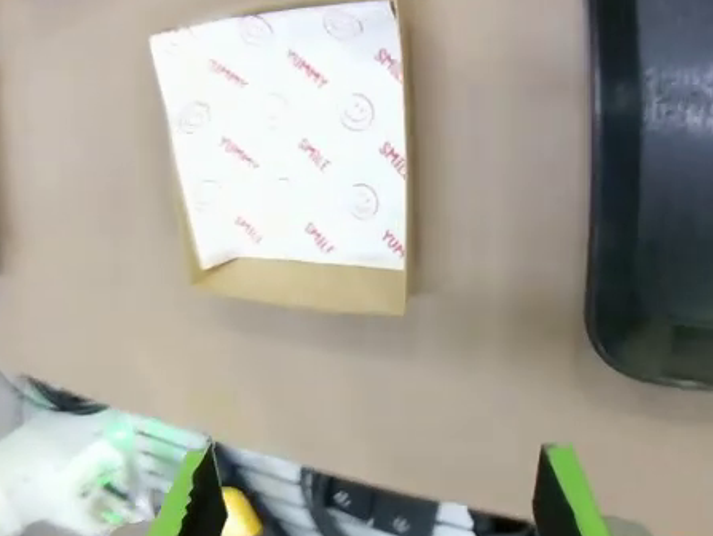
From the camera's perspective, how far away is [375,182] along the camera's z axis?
0.274m

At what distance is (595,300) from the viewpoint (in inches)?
8.35

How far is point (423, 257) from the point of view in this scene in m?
0.273

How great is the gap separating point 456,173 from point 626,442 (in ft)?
0.497

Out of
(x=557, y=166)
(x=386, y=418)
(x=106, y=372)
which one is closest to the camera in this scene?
(x=557, y=166)

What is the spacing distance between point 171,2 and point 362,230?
175 millimetres

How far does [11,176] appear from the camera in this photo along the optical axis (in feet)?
1.373

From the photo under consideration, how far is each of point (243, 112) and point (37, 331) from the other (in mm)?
311

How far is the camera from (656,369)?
0.676ft

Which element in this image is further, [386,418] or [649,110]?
[386,418]

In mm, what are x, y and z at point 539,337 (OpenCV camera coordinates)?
(84, 31, 256)

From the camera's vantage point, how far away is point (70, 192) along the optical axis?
0.383 m

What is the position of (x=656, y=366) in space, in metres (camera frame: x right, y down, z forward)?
(0.119, 0.038, 0.207)

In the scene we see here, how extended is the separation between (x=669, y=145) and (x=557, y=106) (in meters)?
0.049

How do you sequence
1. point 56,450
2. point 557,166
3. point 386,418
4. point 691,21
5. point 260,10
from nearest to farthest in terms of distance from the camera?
point 691,21
point 557,166
point 260,10
point 386,418
point 56,450

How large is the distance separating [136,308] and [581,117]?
306mm

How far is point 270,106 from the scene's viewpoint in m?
0.286

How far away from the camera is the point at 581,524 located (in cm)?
9.8

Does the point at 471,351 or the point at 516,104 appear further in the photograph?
the point at 471,351

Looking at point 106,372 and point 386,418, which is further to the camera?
point 106,372

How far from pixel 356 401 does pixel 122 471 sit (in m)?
0.514

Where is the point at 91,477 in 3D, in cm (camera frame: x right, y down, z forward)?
(-34.1, 26.4, 65.5)

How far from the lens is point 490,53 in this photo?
231 mm
